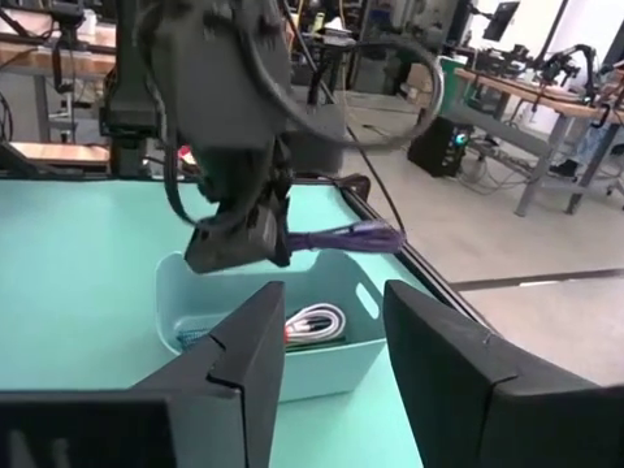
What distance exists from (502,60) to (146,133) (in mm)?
3416

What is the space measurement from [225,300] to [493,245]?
2412mm

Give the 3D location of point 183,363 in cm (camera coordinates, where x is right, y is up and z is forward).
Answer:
(-1.9, -2.0, 6.4)

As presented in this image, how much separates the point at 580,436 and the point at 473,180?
367.5 cm

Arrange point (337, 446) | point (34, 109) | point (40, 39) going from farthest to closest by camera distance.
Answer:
point (34, 109) → point (40, 39) → point (337, 446)

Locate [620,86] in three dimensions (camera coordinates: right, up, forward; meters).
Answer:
(2.049, 0.978, 2.786)

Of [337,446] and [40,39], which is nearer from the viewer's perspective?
[337,446]

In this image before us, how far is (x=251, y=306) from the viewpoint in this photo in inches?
3.44

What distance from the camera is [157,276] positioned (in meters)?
0.35

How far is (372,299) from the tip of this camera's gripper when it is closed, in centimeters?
31.6

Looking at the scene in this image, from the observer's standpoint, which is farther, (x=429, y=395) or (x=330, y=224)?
(x=330, y=224)

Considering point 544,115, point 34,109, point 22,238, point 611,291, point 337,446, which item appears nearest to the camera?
point 337,446

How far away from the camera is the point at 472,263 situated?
228.3 cm

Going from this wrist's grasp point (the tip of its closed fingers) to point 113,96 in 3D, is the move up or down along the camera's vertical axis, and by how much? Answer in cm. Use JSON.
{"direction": "up", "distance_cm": 20.5}

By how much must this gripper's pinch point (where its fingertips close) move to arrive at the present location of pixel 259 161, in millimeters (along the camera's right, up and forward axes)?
(-39, 59, 135)

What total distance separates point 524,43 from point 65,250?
13.094ft

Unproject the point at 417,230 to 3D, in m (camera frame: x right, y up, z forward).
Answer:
(0.621, 0.020, 2.488)

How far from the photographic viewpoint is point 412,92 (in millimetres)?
5212

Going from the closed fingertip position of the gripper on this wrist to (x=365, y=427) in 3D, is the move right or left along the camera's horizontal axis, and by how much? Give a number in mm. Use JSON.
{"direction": "right", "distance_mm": 36}

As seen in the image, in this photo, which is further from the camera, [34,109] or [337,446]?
[34,109]

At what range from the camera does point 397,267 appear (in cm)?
57.0

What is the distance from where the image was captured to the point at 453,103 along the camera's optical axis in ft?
11.47

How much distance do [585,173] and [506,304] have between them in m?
1.75

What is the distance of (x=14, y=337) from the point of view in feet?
1.16

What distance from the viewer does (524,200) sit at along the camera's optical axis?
2.99 meters

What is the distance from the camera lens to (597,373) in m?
1.71

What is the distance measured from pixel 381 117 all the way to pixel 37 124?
320.4cm
